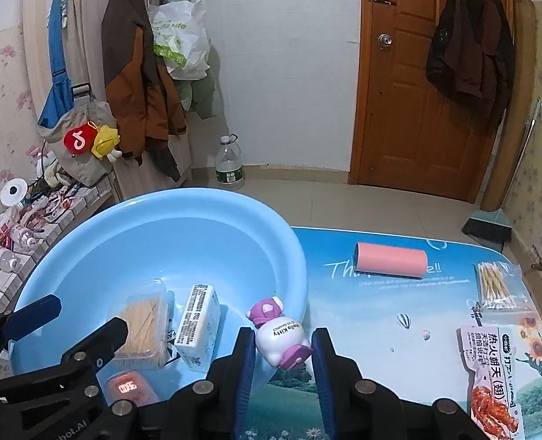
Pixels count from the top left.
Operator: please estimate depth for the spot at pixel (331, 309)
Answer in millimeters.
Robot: 258 mm
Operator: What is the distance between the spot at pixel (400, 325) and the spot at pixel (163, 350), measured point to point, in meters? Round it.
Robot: 0.23 m
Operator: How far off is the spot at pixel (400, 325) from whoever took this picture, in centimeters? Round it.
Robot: 23 cm
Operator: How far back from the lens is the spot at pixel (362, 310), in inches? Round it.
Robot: 10 in
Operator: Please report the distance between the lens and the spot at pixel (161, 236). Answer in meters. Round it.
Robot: 0.28 m
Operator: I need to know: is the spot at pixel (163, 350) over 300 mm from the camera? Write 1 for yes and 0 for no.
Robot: 0
